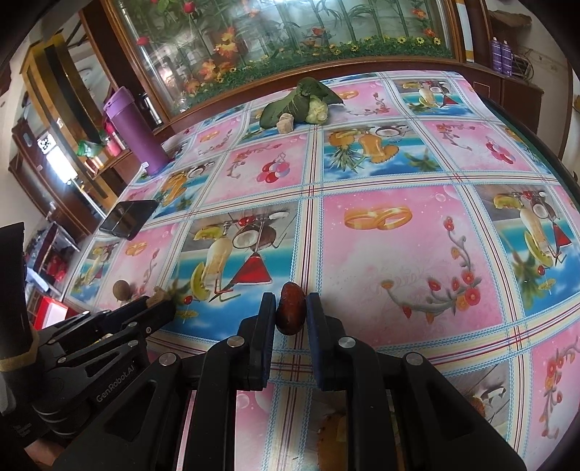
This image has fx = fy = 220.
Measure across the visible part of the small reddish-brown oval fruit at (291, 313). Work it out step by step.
Real span ≈ 2.9 cm
Endpoints: (286, 335), (298, 285)
Span in the image = √((298 − 286)² + (335 − 285)²) = 51 px
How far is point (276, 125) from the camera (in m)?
0.308
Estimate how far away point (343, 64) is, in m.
0.784
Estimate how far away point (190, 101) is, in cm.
107.4
